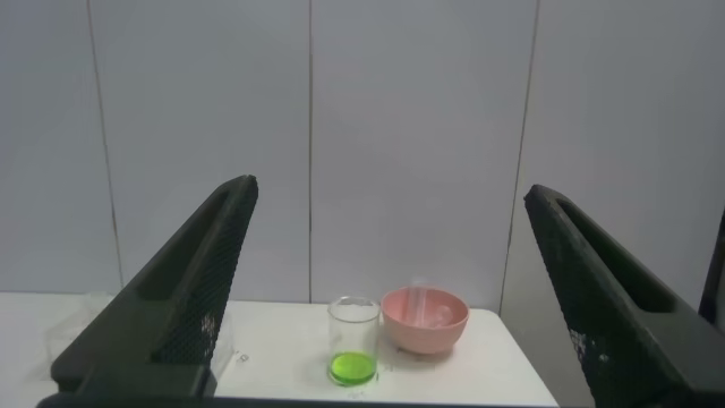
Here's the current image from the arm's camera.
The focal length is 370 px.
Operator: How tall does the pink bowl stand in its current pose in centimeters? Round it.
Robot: 8 cm
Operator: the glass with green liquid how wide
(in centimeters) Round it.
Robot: 7 cm
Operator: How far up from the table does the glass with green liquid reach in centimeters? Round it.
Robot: 10 cm
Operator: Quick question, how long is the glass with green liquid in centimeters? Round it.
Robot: 13 cm
